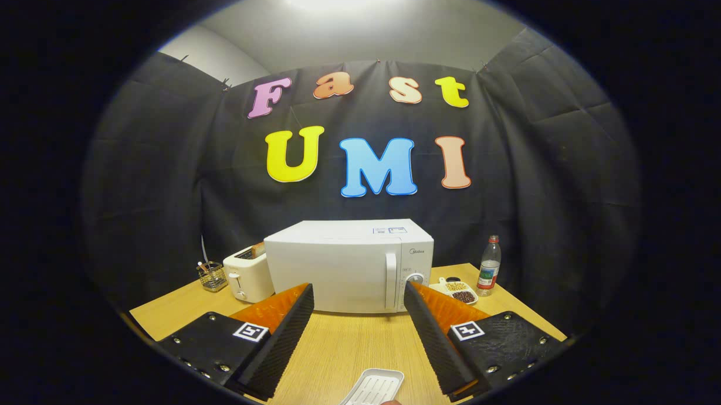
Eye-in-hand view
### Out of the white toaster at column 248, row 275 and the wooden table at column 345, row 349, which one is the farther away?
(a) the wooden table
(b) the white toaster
b

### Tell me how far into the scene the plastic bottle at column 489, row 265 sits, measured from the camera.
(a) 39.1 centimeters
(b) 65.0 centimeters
a

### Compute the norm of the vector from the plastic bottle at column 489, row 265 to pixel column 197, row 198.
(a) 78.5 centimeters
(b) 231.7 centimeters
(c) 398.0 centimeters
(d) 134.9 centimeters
d

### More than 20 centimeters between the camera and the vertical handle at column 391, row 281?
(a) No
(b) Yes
b

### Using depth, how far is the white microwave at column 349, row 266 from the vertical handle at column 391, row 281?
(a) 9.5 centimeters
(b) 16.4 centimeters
a

